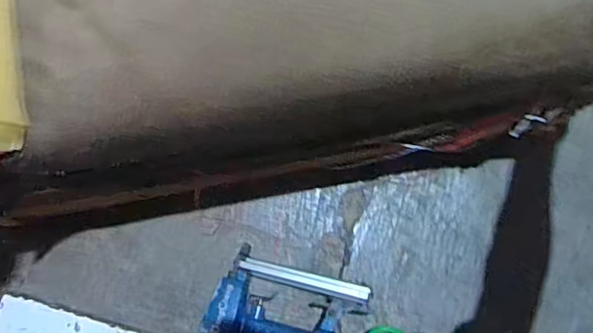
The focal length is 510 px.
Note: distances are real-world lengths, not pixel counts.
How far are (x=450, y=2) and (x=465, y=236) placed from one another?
1.337 ft

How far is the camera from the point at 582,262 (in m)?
0.694

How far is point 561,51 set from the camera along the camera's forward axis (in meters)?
0.398

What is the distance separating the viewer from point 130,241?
710 millimetres

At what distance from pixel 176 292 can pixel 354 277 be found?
246mm

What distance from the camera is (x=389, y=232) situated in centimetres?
71.2

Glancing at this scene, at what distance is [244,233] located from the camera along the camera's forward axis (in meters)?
0.710

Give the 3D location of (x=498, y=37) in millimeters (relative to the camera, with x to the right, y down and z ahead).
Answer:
(153, -98, 386)

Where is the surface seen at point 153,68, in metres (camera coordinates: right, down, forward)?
(-0.106, -0.072, 0.373)

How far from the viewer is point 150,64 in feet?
1.223

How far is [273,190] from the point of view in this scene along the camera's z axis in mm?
717

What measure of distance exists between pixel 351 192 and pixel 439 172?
0.128 m

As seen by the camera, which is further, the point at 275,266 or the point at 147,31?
the point at 275,266

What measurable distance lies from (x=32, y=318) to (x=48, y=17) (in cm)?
46.8

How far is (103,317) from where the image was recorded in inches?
27.07

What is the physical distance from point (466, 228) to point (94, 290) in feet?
1.706

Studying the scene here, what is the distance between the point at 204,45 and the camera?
37.3 centimetres

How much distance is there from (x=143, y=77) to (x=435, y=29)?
0.222m

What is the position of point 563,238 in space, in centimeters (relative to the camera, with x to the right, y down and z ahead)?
(36.5, 9.9, 70.1)

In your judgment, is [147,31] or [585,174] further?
[585,174]
